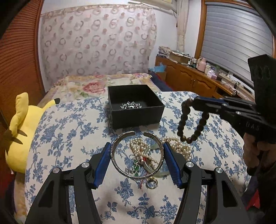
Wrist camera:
Between the blue-floral bedcover near column 72, row 124 and point column 120, row 123, the distance is 5.4 in.
The blue-floral bedcover near column 72, row 124 sits 9.8 in from the camera.
Relative to the camera, point column 139, row 68 sits at a depth of 83.9 in.
Of point column 58, row 72 and point column 81, row 158, the camera is closer to point column 81, row 158.
Point column 120, row 123 has a depth from the camera of 9.8 in.
